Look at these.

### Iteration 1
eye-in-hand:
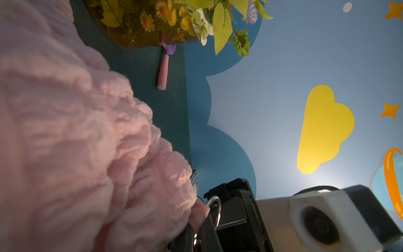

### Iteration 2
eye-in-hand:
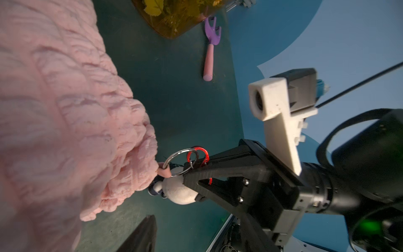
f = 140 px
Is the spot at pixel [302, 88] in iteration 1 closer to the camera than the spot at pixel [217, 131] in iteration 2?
No

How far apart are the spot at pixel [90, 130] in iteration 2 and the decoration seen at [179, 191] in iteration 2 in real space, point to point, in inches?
4.0 inches

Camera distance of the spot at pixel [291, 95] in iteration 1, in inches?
22.0 inches

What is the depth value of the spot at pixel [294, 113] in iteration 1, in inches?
22.4 inches

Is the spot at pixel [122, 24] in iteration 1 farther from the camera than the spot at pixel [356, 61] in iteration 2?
No

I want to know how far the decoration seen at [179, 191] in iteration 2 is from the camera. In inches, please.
6.1 inches

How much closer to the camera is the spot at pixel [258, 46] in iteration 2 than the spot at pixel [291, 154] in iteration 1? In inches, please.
3.4 inches

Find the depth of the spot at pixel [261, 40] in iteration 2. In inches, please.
20.2 inches

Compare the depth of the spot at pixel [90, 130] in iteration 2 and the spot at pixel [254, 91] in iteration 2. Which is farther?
The spot at pixel [254, 91] in iteration 2

